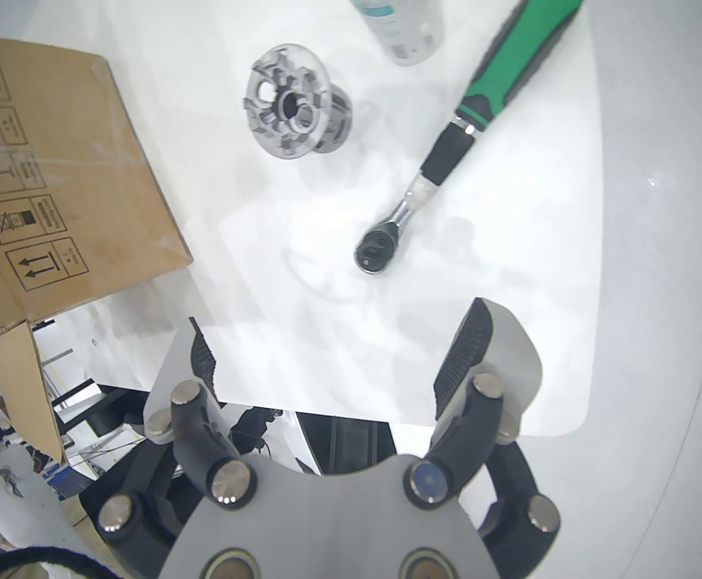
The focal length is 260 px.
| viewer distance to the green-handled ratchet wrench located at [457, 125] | 15.0 centimeters |
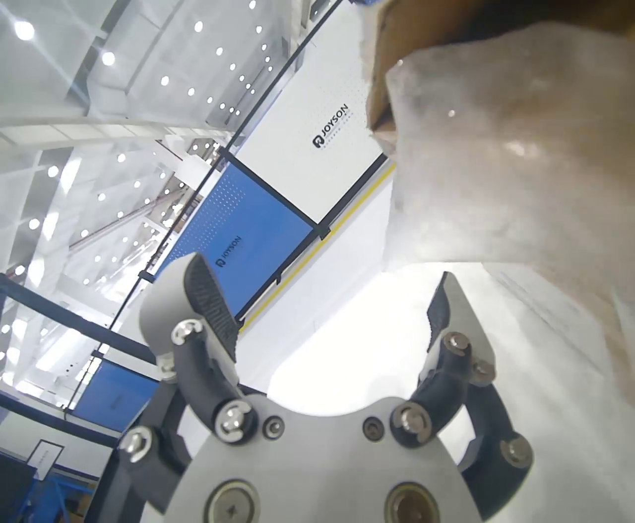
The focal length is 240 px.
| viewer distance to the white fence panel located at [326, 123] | 196.6 centimeters |
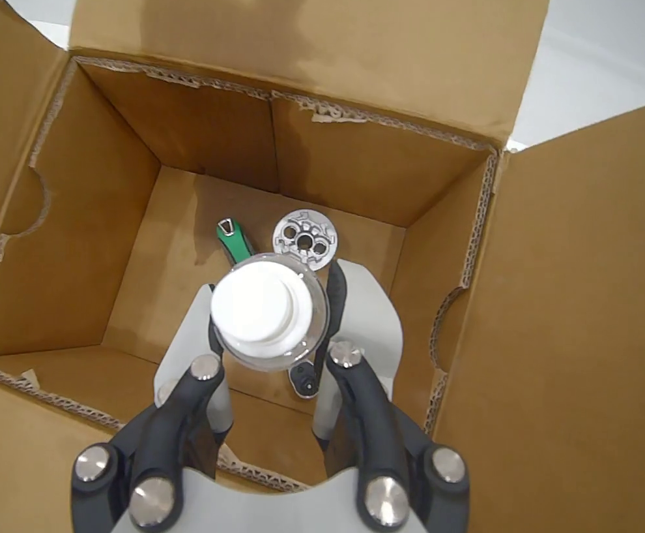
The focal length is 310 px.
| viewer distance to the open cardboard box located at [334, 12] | 18.9 centimeters |
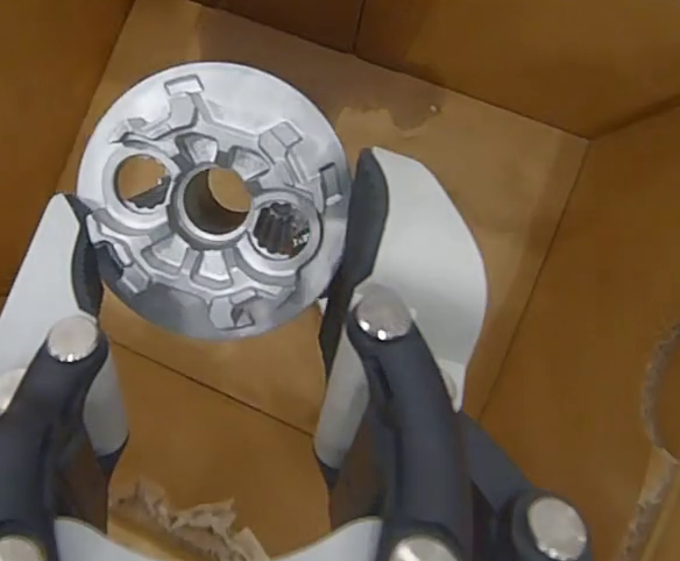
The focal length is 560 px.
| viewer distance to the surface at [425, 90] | 32.4 centimeters |
